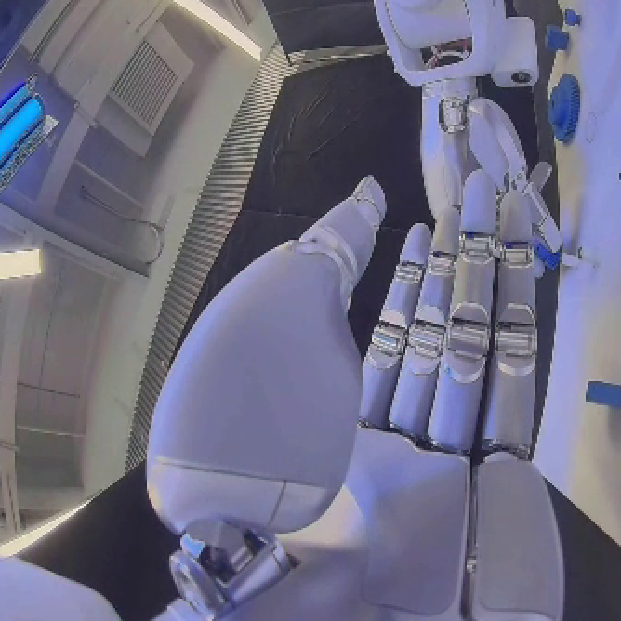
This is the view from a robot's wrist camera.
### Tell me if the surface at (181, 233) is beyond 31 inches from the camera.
Yes

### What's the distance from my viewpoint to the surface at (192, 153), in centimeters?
155.5

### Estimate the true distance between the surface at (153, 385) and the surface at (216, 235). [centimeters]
81.3

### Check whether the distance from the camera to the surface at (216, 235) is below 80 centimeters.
No

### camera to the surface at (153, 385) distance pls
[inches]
52.8

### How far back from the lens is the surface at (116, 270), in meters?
1.489

